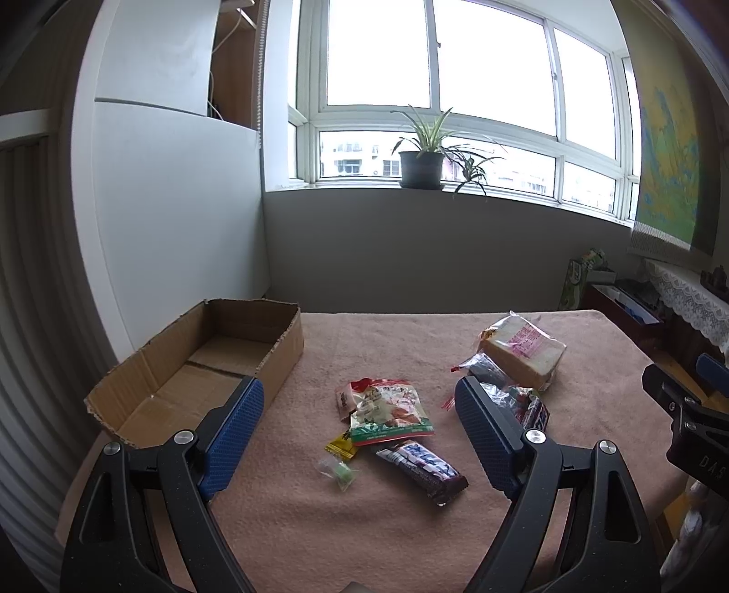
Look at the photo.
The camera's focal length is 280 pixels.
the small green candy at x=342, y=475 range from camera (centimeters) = 20.2
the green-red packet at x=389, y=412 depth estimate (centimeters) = 26.0
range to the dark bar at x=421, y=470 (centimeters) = 19.2
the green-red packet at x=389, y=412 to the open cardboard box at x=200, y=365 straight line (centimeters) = 25.8
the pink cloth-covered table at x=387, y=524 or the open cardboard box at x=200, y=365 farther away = open cardboard box
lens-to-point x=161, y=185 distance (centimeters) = 34.8
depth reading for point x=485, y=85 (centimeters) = 119.5
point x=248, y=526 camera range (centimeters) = 15.4
